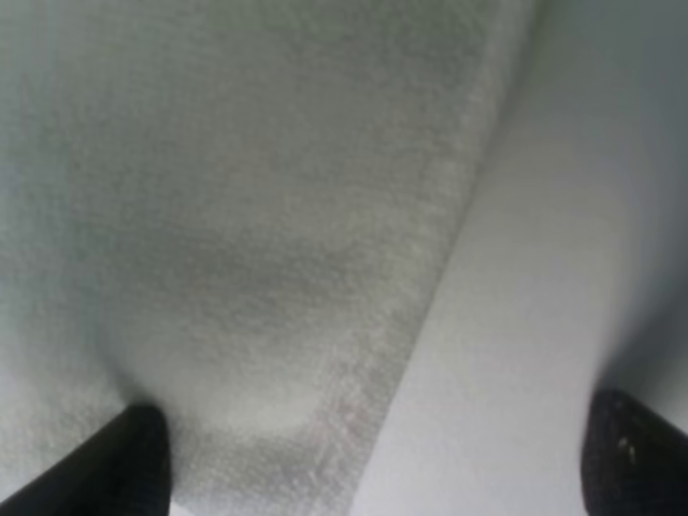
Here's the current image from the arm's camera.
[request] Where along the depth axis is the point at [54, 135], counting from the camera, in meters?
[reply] 0.104
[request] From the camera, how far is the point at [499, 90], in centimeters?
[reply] 9.8
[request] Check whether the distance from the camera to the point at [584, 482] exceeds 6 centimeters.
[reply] yes
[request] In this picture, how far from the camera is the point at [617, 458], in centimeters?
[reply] 10.8
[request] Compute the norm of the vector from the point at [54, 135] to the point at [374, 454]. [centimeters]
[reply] 7.8
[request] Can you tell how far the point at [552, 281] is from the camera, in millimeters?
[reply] 106
